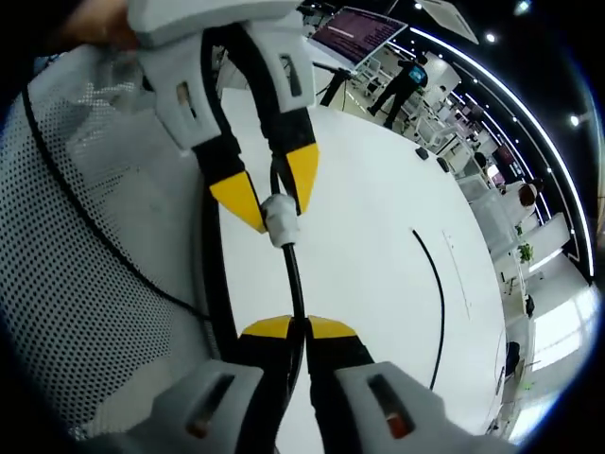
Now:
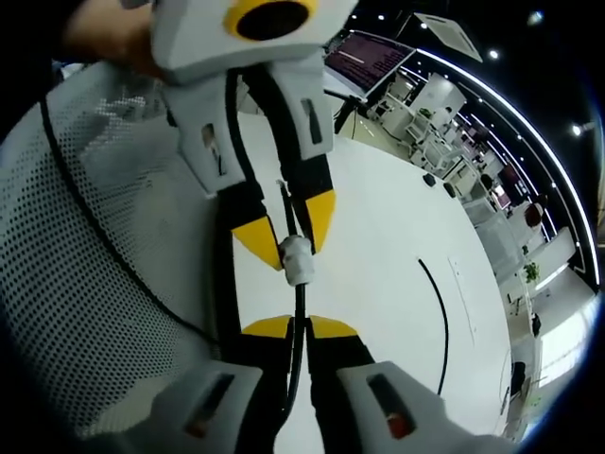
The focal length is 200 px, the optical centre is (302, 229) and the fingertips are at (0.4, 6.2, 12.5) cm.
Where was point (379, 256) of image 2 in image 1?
[371, 226]
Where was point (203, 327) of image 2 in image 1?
[194, 304]
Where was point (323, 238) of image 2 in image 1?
[308, 196]
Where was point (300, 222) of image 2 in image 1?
[283, 182]
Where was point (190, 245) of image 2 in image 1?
[178, 226]
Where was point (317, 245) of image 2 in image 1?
[302, 204]
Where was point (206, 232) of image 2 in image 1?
[194, 213]
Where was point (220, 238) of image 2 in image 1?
[207, 218]
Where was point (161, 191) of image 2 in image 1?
[148, 176]
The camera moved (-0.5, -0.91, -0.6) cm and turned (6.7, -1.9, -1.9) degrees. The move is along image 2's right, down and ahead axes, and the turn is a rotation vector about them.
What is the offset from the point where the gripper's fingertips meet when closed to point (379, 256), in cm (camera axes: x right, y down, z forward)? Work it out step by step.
Same point in image 1: (371, 226)
Lens distortion: small
Without the rotation = (371, 226) rotated by (-6.7, 1.9, 1.9) degrees = (379, 252)
Parallax in y = 252 - 256 = -4 px, too small to triangulate
Estimated depth ≈ 35.0 cm
Right of the camera ≈ 14.4 cm
Down from the camera ≈ 5.1 cm
From the fingertips = (right, down, depth) - fingertips = (14.4, 5.1, 35.0) - (0.4, 6.2, 12.5) = (14.0, -1.1, 22.5) cm
If I closed now, would that point be between the fingertips? no
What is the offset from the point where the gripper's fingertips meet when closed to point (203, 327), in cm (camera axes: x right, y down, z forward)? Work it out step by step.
Same point in image 1: (194, 304)
Lens distortion: too large to triangulate
Estimated depth ≈ 18.2 cm
Right of the camera ≈ -10.9 cm
Down from the camera ≈ 10.9 cm
From the fingertips = (right, down, depth) - fingertips = (-10.9, 10.9, 18.2) - (0.4, 6.2, 12.5) = (-11.3, 4.7, 5.7) cm
If I closed now, would that point be between the fingertips? no
